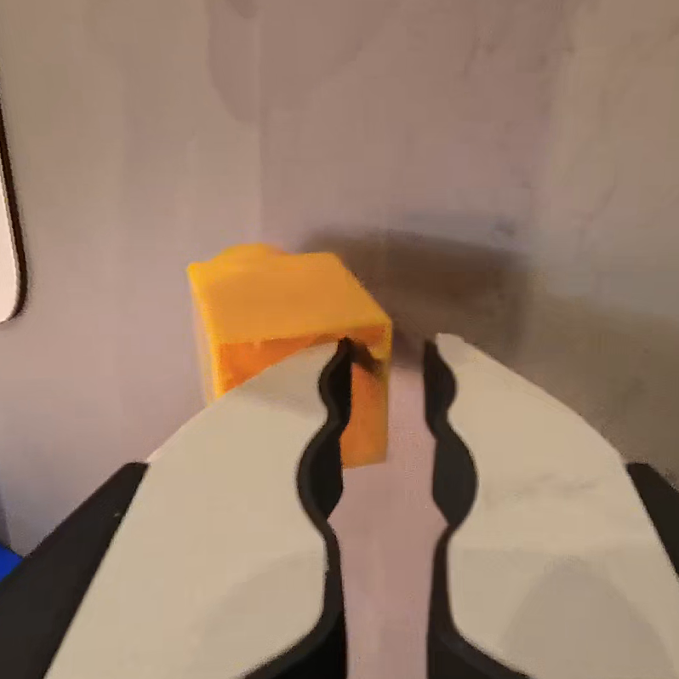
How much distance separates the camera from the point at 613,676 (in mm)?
62

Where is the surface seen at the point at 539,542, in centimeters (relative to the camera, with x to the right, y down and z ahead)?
(2.4, 2.4, 7.8)

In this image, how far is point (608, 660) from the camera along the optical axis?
6.3 cm

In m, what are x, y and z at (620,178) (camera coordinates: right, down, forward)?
(0.049, -0.027, 0.118)

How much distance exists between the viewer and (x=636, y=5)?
0.111m

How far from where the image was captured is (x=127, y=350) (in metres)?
0.236

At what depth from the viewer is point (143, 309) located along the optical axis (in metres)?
0.224

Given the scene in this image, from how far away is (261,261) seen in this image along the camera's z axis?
14.9cm

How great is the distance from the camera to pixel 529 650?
2.57 inches

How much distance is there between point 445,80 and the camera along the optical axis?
0.137 meters

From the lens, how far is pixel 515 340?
0.138m
